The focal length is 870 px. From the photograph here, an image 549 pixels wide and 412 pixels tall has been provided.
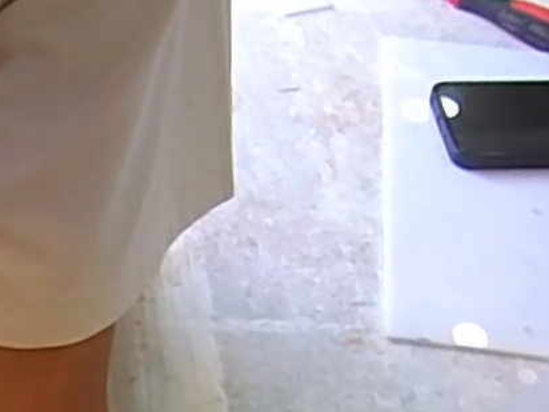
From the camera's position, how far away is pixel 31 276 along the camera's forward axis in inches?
9.83

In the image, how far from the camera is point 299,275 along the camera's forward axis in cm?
48.5

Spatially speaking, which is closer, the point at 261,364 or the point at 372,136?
the point at 261,364

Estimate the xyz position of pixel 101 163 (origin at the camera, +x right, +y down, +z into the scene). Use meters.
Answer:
(-0.049, -0.012, 0.244)

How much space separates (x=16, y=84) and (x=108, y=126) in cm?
2.7

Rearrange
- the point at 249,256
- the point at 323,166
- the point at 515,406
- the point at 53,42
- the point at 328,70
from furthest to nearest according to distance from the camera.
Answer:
the point at 328,70, the point at 323,166, the point at 249,256, the point at 515,406, the point at 53,42

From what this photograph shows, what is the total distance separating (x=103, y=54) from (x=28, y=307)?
3.10 inches

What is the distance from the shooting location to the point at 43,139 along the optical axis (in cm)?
23.7

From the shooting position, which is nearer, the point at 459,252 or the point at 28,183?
the point at 28,183

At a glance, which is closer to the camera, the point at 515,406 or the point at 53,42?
the point at 53,42

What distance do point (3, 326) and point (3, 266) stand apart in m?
0.021

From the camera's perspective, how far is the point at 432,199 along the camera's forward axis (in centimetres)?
57.3

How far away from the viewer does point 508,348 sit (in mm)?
465

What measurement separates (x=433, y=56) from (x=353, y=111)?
11.9 centimetres

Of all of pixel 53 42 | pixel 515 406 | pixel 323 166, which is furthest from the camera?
pixel 323 166

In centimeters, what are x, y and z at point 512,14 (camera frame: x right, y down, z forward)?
(18.2, -14.7, 67.6)

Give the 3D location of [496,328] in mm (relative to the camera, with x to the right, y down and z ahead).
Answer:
(120, 66, 478)

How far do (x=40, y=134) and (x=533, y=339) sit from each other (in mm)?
312

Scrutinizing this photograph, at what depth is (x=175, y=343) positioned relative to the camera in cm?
44.3

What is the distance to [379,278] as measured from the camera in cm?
48.7

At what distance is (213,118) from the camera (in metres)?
0.329

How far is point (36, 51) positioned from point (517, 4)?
532mm

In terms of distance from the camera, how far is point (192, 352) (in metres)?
0.441
